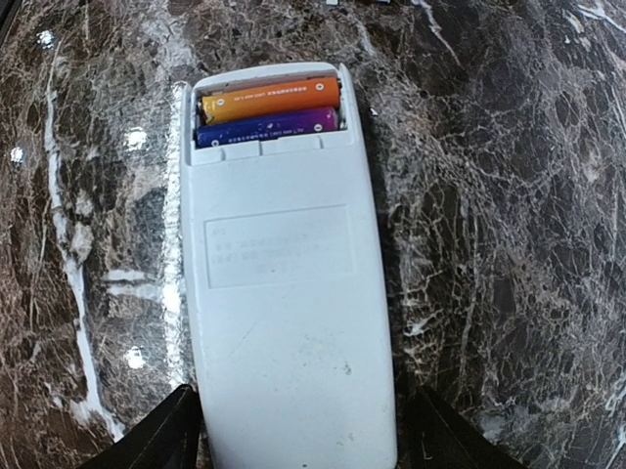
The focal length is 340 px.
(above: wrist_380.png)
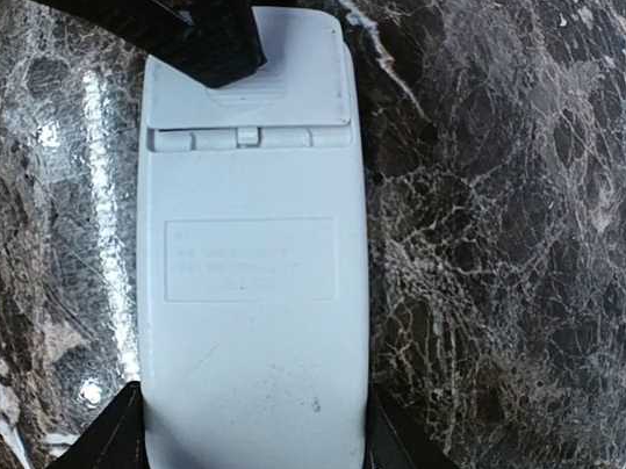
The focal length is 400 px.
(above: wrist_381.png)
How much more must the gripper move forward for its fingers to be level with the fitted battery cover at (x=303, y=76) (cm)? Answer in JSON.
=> {"value_cm": 3.3}
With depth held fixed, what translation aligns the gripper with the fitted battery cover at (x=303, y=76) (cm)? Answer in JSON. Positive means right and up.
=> {"right_cm": 1.1, "up_cm": 7.5}
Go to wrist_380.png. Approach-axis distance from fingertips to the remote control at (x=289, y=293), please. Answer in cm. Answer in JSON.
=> {"value_cm": 0.7}
